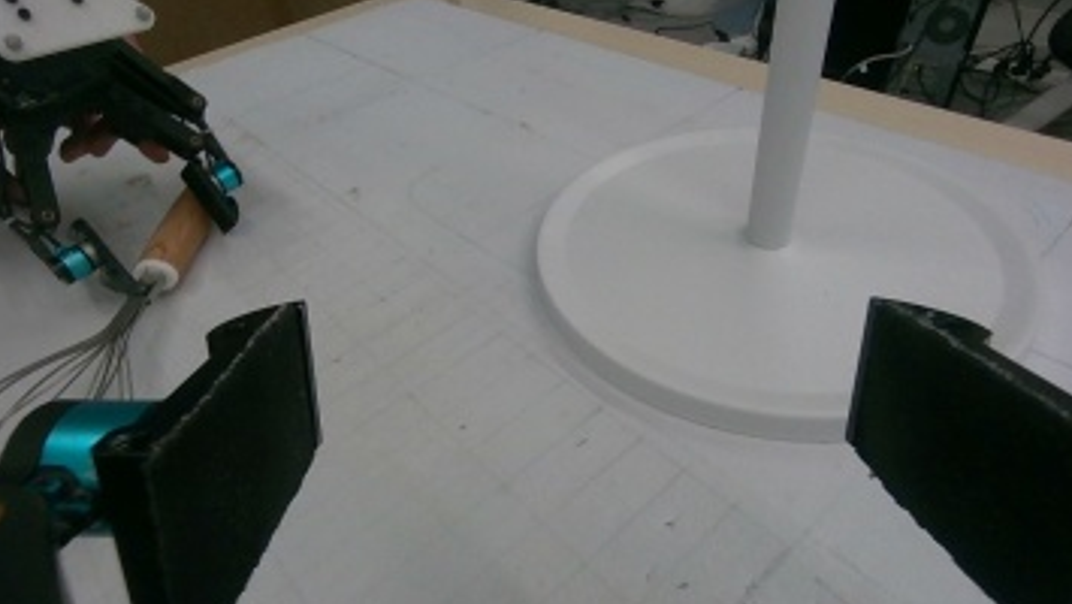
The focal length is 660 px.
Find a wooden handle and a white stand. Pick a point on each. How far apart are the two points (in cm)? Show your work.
Wooden handle: at (182, 231), depth ≈ 33.9 cm
White stand: at (711, 318), depth ≈ 25.6 cm
Offset in the image plane ≈ 25.2 cm
Depth offset = 33.9 - 25.6 = 8.3 cm
Total distance = √(offset in the image plane² + depth offset²) = √(25.2² + 8.3²) = 26.5 cm
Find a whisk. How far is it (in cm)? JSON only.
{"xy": [83, 372], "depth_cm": 29.0}
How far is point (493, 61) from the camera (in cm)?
51.3
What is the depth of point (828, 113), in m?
0.397
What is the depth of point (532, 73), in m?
0.488
